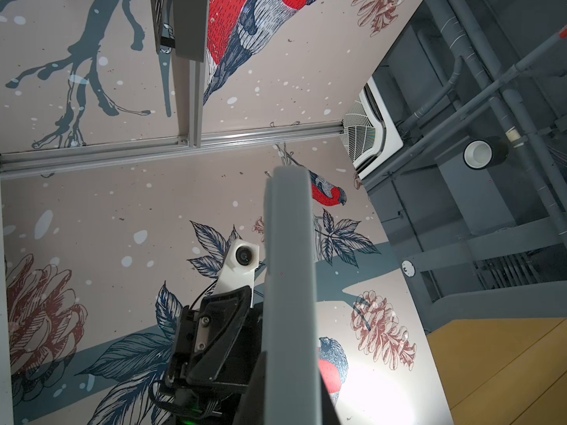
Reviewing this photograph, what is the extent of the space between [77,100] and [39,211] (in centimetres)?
26.3

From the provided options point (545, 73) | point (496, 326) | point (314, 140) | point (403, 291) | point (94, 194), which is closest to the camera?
point (94, 194)

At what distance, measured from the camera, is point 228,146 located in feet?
2.635

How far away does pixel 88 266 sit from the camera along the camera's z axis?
0.600 metres

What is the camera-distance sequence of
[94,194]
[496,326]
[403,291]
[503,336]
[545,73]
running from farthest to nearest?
[545,73] > [496,326] > [503,336] > [403,291] > [94,194]

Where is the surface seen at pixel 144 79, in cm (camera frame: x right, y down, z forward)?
(-29.4, -26.4, 55.4)

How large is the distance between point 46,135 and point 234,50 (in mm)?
462

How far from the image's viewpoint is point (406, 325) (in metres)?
0.781

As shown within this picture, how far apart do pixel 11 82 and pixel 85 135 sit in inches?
6.55

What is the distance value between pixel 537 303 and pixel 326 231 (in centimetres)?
146.2

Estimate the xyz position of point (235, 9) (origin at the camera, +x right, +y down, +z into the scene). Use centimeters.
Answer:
(-8.9, -35.6, 49.0)

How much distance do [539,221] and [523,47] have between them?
1.239 meters

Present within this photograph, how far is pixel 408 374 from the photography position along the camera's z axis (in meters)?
0.743

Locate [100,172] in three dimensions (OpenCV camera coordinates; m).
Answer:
(-0.471, -0.097, 0.676)

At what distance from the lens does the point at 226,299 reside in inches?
9.07

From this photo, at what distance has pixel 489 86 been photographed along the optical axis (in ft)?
5.066

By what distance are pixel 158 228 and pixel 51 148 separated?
0.983ft

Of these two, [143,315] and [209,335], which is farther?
[143,315]

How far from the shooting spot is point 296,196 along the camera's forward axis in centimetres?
7.3

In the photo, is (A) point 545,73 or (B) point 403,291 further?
(A) point 545,73

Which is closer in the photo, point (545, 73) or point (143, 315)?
point (143, 315)

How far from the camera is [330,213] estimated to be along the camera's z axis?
831 mm

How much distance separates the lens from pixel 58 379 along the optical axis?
527mm
